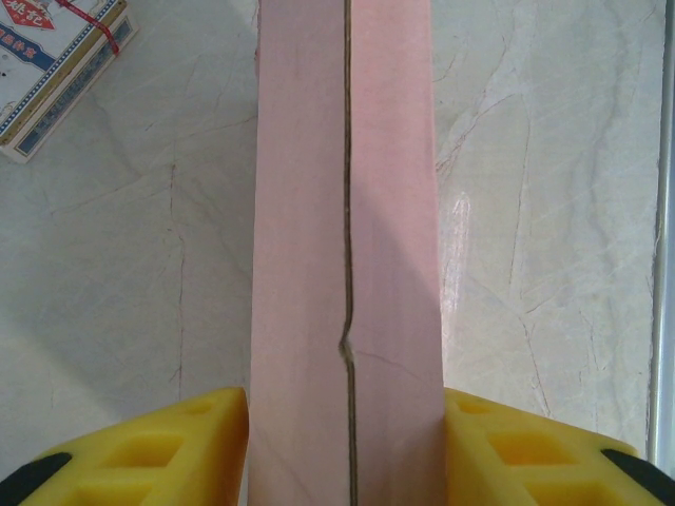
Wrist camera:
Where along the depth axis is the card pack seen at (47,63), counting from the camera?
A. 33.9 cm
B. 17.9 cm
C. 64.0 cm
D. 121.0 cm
B

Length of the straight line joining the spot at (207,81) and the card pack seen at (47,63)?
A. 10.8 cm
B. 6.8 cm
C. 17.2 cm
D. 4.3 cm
B

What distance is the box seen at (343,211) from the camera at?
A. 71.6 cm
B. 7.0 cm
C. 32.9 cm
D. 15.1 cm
B

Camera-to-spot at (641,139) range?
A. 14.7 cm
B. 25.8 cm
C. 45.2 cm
B

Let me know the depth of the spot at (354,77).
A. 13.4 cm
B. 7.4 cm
B

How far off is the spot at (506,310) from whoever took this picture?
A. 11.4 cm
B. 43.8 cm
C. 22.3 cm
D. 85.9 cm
C

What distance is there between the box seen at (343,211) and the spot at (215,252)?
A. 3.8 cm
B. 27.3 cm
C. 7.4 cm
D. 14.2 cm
D

